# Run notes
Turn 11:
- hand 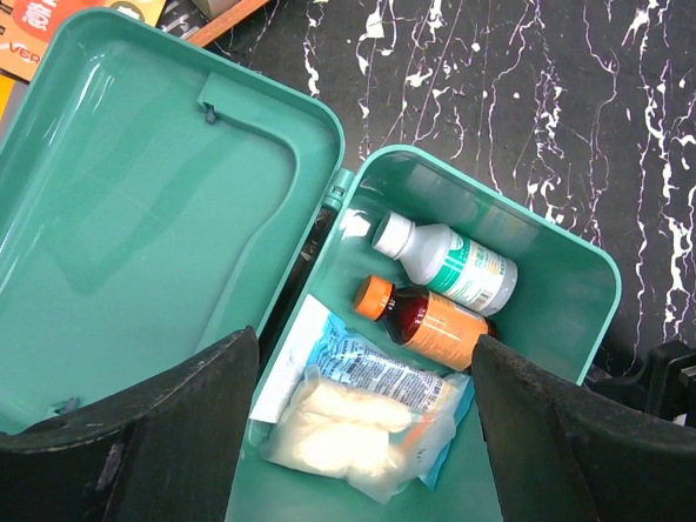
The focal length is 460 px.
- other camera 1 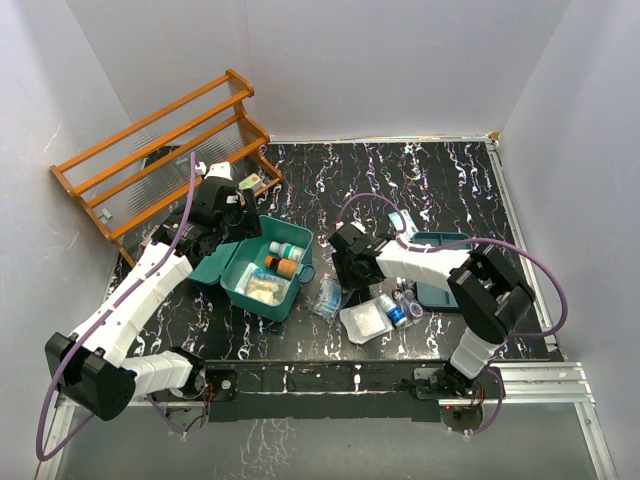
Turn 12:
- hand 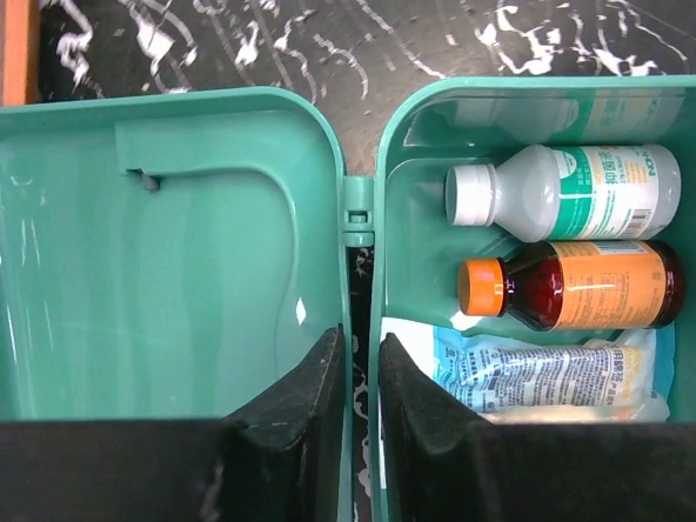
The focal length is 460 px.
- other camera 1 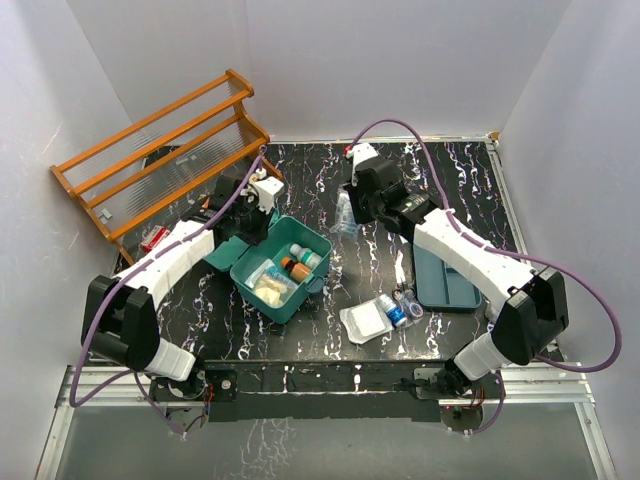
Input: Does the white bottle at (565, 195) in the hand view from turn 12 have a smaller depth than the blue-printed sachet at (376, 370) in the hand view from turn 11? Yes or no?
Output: yes
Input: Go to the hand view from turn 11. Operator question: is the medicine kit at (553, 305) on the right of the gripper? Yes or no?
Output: yes
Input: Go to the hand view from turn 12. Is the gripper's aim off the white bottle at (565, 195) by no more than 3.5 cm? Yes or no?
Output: no
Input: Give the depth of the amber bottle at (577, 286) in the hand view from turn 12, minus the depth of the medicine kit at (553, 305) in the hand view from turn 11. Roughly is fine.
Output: -8 cm
